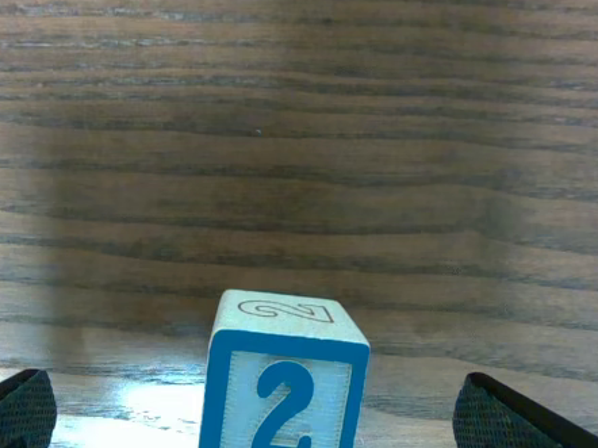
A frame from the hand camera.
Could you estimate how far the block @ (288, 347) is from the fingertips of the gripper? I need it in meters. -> My estimate: 0.023 meters.
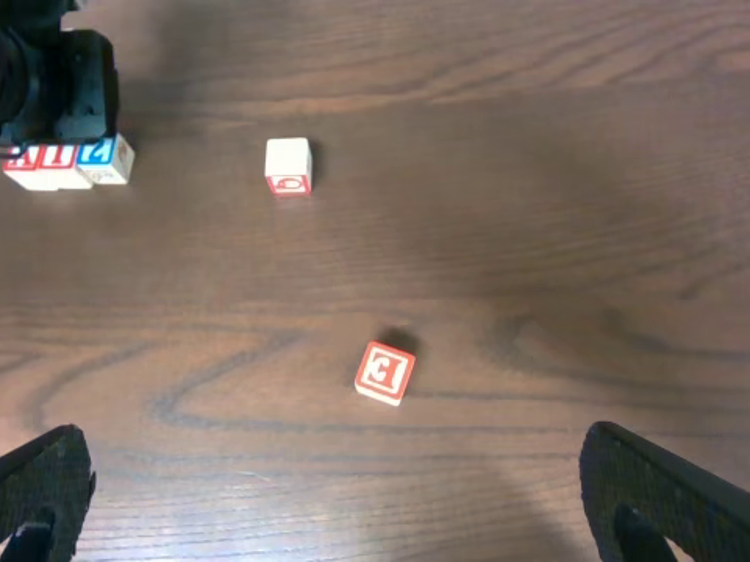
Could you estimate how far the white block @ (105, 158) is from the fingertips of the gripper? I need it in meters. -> My estimate: 0.356 meters.
